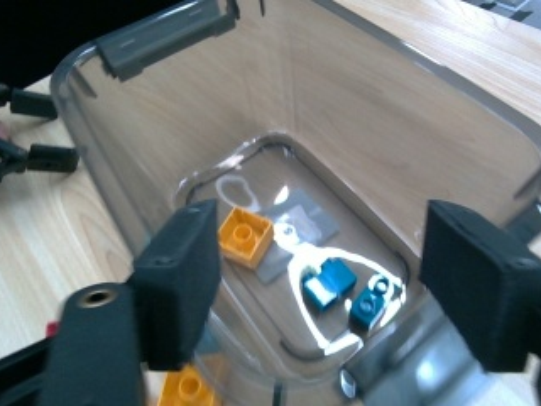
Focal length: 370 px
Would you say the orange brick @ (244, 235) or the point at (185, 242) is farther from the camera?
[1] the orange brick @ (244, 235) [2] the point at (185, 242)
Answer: 1
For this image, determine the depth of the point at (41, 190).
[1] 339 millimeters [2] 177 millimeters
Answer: 1
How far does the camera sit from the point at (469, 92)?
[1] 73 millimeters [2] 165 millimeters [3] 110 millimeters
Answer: 2
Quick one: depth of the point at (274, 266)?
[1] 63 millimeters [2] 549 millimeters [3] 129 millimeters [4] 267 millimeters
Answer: 4
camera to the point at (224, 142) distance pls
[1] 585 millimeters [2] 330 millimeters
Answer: 2
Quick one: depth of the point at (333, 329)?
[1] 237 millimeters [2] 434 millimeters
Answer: 1
